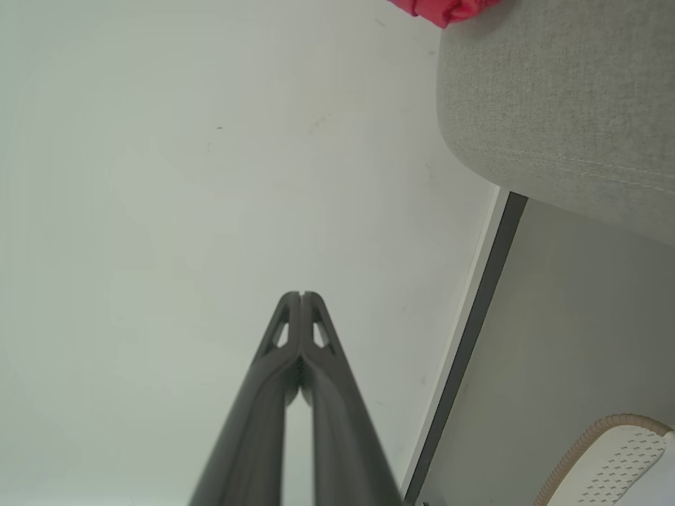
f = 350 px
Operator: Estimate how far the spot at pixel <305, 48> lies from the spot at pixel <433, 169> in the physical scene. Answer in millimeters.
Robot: They're about 302mm apart.
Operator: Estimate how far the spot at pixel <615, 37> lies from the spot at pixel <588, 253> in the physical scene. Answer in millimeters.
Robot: They're about 503mm apart.
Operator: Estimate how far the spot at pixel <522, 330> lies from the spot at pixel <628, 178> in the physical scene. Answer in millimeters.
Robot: They're about 592mm apart.
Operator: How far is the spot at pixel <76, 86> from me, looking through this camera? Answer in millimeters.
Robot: Roughly 521mm.
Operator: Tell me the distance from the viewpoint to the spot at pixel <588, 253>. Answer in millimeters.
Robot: Roughly 580mm.
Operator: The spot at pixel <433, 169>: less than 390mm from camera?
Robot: no
